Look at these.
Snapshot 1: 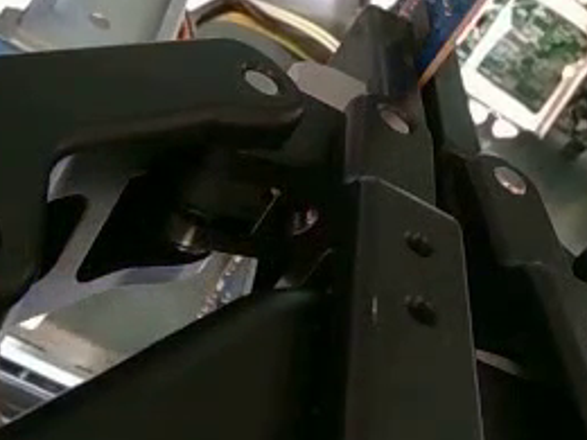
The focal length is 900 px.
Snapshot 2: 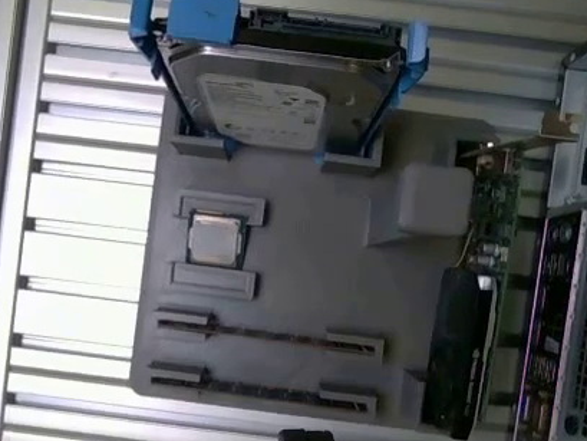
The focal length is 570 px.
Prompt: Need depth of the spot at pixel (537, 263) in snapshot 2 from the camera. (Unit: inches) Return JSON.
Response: {"estimate_in": 15}

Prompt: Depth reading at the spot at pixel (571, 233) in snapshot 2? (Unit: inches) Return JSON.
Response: {"estimate_in": 13}

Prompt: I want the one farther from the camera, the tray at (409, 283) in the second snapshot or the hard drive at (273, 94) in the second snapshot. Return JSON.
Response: {"estimate": "tray"}

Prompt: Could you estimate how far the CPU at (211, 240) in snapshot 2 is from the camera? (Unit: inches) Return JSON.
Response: {"estimate_in": 14}

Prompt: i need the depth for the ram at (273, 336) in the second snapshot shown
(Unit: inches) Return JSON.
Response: {"estimate_in": 14}

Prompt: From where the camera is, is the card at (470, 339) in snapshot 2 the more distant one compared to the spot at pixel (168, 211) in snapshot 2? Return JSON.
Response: {"estimate": false}

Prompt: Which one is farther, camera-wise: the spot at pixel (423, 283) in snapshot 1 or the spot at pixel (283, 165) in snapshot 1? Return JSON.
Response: {"estimate": "spot at pixel (283, 165) in snapshot 1"}

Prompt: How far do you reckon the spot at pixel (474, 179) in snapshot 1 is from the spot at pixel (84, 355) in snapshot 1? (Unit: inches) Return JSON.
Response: {"estimate_in": 7}

